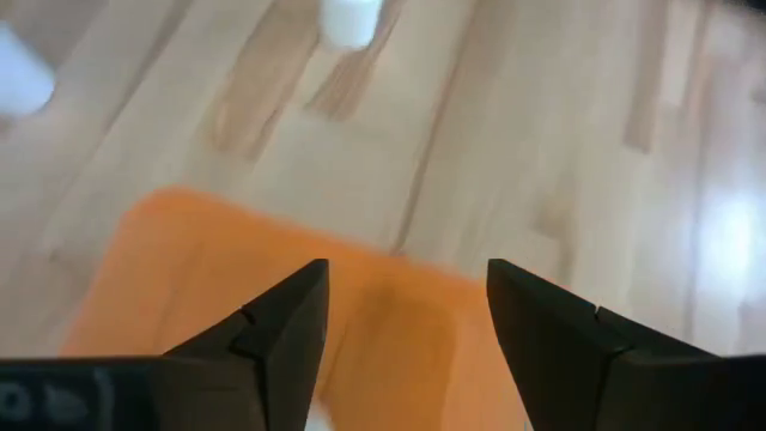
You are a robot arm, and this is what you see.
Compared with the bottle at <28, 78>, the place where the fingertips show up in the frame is lower.
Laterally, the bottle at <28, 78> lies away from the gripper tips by 206 mm left.
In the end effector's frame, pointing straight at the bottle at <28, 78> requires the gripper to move up.
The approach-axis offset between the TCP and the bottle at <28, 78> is 131 mm.
